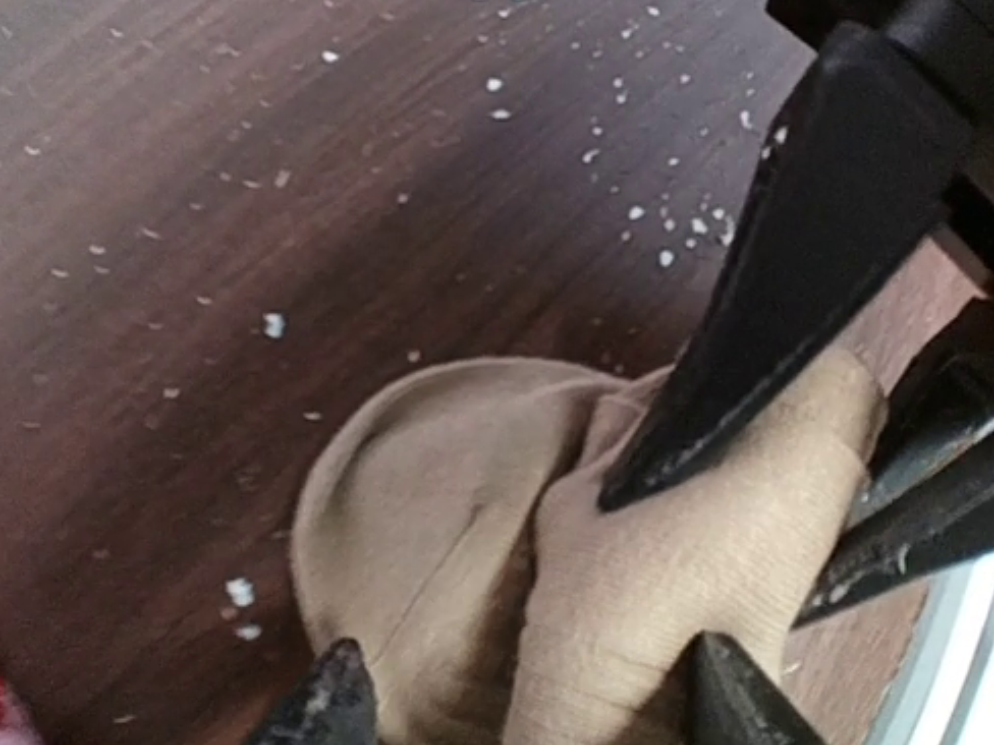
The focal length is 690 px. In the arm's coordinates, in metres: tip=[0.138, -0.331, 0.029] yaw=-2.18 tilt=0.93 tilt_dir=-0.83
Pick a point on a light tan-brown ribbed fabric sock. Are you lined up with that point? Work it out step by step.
Light tan-brown ribbed fabric sock: at (416, 536)
Going straight down, the gripper lands at: (533, 671)
Error right in the picture ≈ -0.017 m
Error up in the picture ≈ 0.021 m
Picture right, in the arm's axes = (cos(yaw), sin(yaw)) = (cos(-2.18), sin(-2.18)) = (-0.572, -0.820)
Picture up, in the arm's axes = (-sin(yaw), cos(yaw)) = (0.820, -0.572)
Move = error right · picture right + error up · picture up = -0.017 · (-0.572, -0.820) + 0.021 · (0.820, -0.572) = (0.027, 0.002) m
New position = tip + move = (0.138, -0.331) + (0.027, 0.002) = (0.165, -0.329) m
Length of the move = √(0.027² + 0.002²) = 0.027 m
Lined up (within 0.02 m)? 0.027 ≥ 0.02, so no
